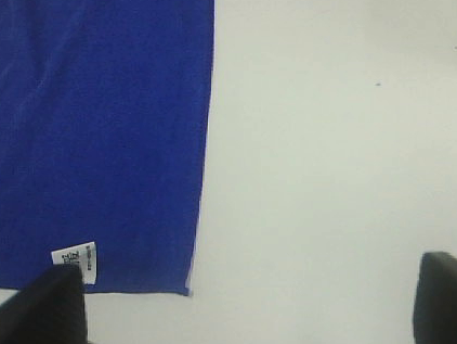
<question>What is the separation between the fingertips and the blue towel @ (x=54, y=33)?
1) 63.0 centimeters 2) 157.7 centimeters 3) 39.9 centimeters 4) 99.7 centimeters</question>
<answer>3)</answer>
